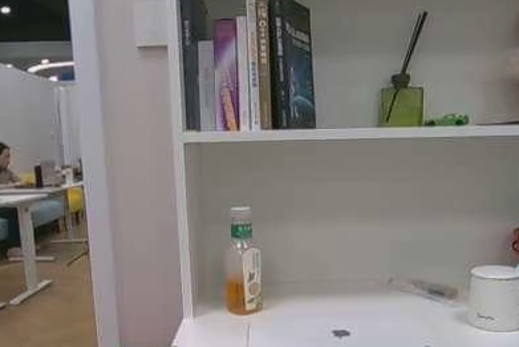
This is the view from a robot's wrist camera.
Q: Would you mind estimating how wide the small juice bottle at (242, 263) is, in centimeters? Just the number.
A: 6.5
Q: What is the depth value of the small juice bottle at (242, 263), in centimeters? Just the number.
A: 97.9
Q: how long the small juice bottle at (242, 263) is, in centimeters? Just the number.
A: 20.2
